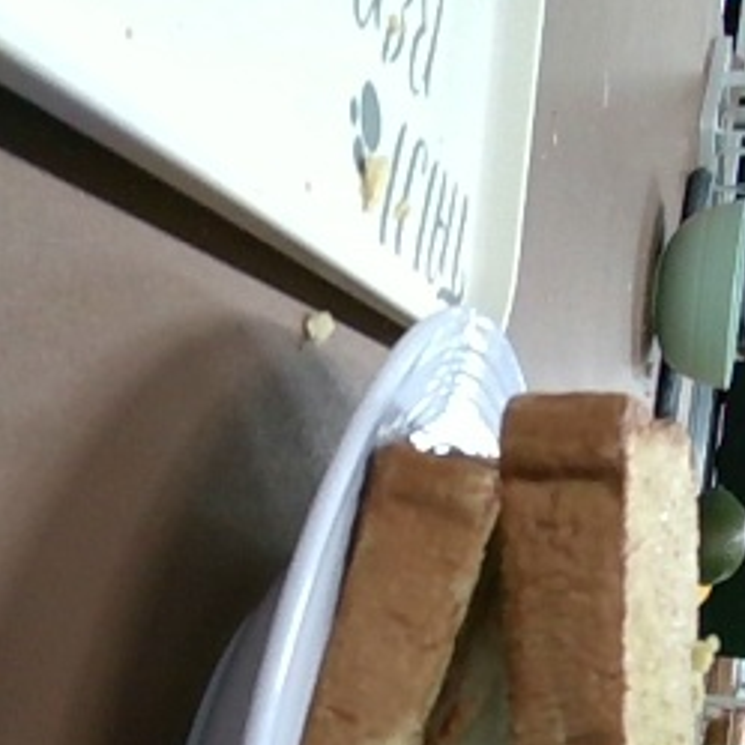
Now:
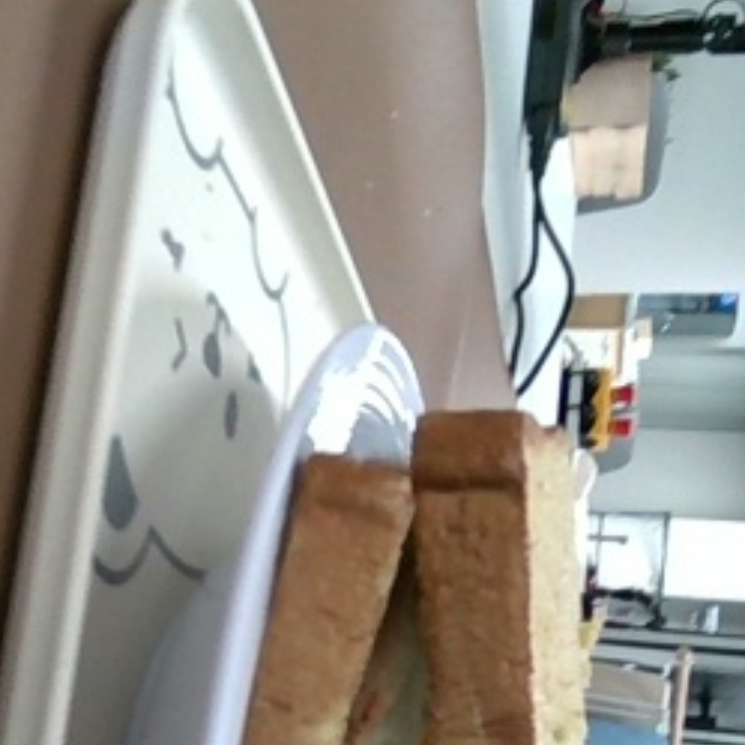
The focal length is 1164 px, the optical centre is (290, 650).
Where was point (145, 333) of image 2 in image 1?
out of view
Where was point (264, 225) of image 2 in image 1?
out of view
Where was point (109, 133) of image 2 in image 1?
out of view
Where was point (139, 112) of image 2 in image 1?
out of view
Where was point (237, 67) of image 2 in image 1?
out of view
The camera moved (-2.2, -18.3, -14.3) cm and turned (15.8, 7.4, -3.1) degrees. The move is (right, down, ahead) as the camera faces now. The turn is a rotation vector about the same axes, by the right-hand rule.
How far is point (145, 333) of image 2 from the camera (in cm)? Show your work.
In image 1: out of view, so can't triangulate
Estimated depth ~ 21.4 cm
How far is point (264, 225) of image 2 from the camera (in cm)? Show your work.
In image 1: out of view, so can't triangulate
Estimated depth ~ 27.4 cm
